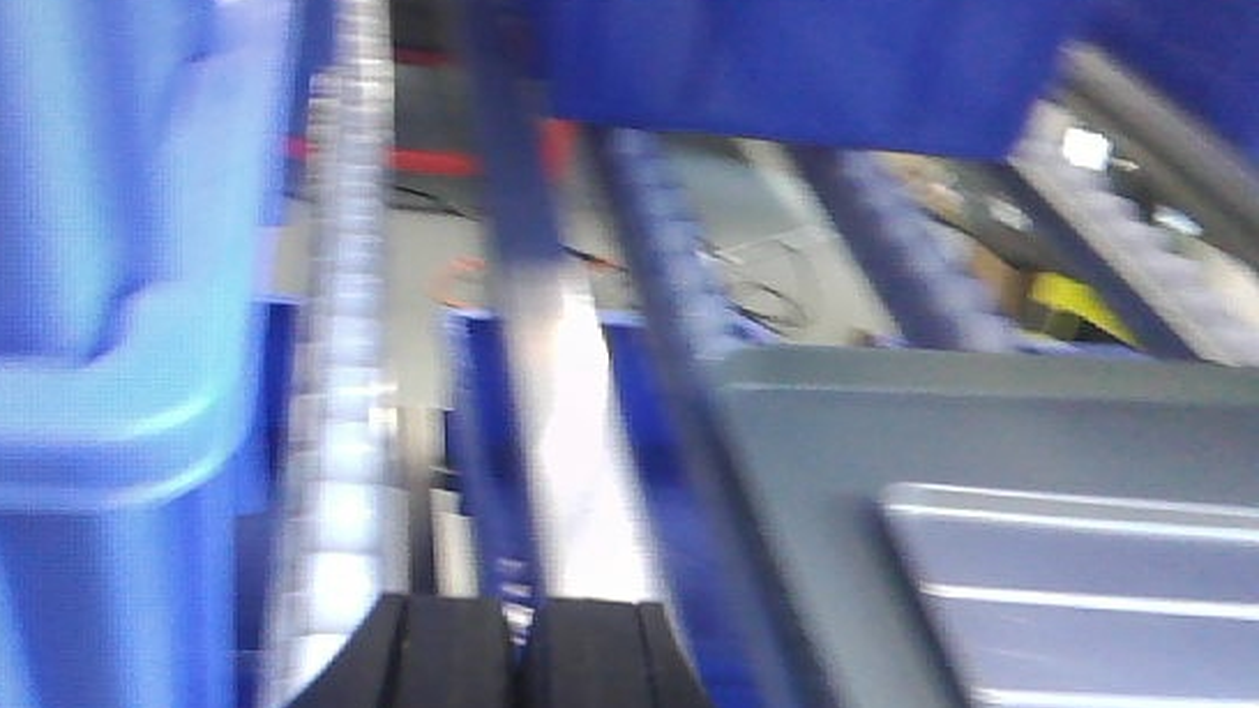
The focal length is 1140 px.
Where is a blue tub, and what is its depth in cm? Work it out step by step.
Position in the image: (852, 38)
Opposite edges: (540, 42), (1059, 42)
Size in the image = 1059 - 540 = 519 px
Real size: about 29.8 cm
Depth = focal length * real size / size in the image = 1140 * 29.8 / 519 = 65.5 cm
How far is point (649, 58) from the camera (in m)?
0.652
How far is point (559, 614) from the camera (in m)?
0.107
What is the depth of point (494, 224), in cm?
56.2
